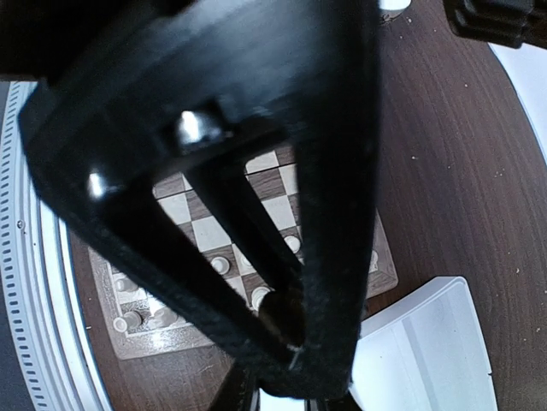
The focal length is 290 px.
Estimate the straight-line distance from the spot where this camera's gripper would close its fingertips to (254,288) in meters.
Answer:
0.162

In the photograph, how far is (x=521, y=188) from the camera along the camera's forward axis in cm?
32.4

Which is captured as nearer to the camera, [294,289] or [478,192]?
[294,289]

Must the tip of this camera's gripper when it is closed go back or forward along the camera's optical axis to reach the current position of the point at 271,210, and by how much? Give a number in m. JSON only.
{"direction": "forward", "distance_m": 0.174}

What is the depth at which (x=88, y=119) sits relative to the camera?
0.106ft

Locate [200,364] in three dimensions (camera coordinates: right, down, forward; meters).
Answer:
(-0.078, 0.161, 0.254)

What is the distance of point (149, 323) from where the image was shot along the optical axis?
0.236 meters

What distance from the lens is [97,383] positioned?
236 millimetres

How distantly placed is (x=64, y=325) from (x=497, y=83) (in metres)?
0.712

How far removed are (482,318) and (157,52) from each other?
15.89 inches

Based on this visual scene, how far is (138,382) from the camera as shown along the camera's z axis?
242mm

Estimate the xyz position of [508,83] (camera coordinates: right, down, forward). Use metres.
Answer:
(0.408, -0.211, 0.369)

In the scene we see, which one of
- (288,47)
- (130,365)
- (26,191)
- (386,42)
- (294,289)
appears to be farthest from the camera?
(386,42)

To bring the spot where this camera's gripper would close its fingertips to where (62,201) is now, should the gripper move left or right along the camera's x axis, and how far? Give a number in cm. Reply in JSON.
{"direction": "left", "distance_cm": 3.5}

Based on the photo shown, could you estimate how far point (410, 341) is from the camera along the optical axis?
0.269 meters

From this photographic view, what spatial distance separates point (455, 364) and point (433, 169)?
0.781 ft

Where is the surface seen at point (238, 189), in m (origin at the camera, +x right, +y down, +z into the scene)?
(-0.012, -0.004, 0.086)

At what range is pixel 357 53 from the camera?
1.01 inches

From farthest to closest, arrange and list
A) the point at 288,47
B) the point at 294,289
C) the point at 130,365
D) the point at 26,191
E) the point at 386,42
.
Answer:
the point at 386,42 > the point at 26,191 > the point at 130,365 > the point at 294,289 > the point at 288,47

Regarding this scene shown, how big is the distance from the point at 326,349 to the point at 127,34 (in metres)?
0.061

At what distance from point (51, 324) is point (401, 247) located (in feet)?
1.340

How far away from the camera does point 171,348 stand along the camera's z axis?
23.3 centimetres

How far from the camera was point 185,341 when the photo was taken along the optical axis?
23.6 cm

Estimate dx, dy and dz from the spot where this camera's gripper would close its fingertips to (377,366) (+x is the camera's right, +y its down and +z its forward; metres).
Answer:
(0.103, 0.117, 0.169)

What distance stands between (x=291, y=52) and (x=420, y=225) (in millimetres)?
319

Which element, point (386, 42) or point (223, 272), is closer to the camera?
point (223, 272)

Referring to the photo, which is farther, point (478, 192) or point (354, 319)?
point (478, 192)
